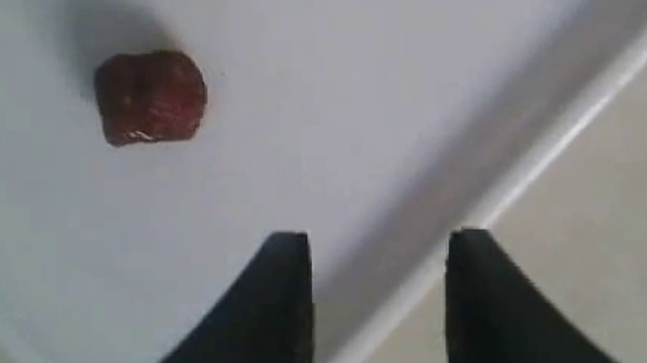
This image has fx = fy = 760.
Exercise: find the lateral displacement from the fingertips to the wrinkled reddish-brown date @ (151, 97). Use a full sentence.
I need to move sideways to line up with the wrinkled reddish-brown date @ (151, 97), and the move is 5.5 centimeters to the left.
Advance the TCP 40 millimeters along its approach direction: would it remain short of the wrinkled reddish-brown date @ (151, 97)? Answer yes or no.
yes
